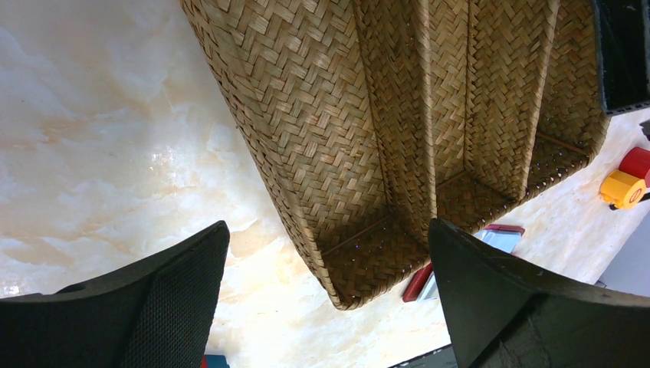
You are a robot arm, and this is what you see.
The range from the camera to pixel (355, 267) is 250 mm.
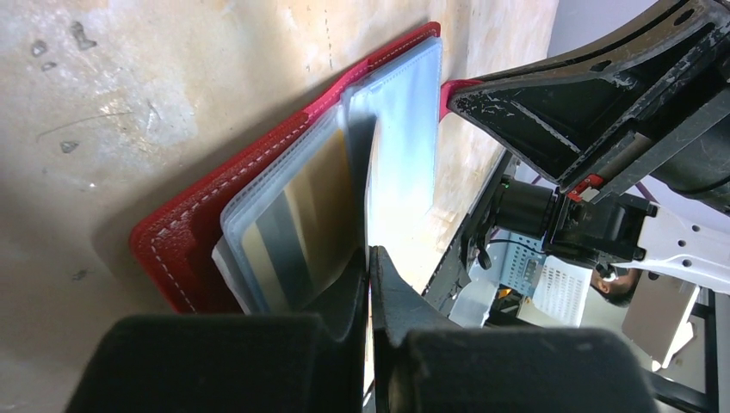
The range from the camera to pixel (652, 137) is 174 mm.
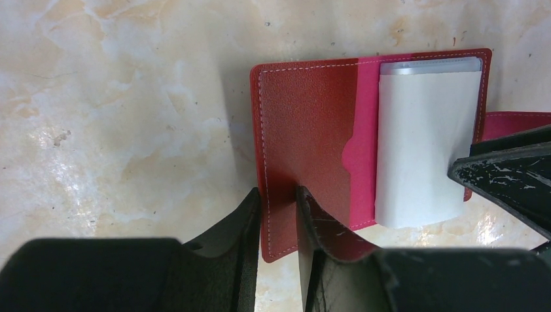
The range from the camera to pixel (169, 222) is 146 mm.
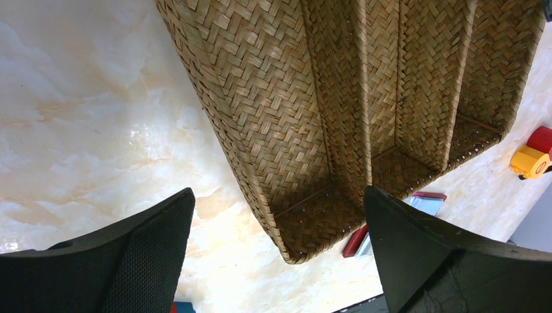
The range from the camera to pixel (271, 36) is 187 mm.
